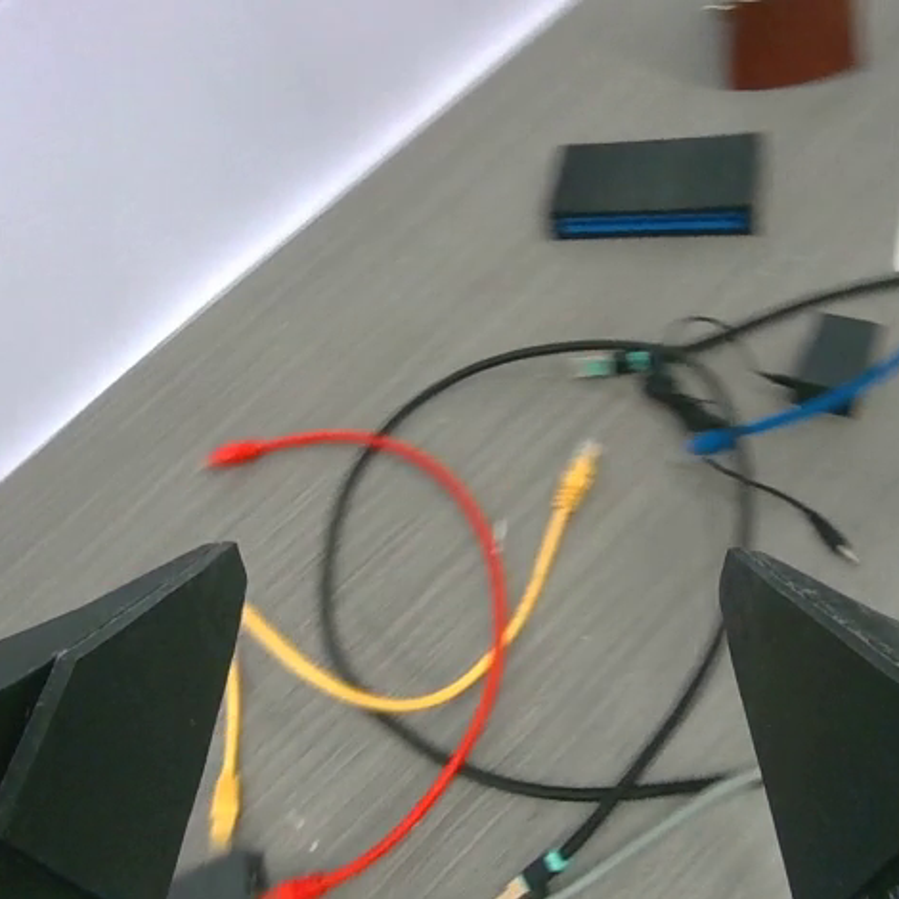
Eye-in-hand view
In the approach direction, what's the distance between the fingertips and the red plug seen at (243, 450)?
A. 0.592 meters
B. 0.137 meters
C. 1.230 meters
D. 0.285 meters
D. 0.285 meters
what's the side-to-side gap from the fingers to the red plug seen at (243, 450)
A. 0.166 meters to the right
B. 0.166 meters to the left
B. 0.166 meters to the left
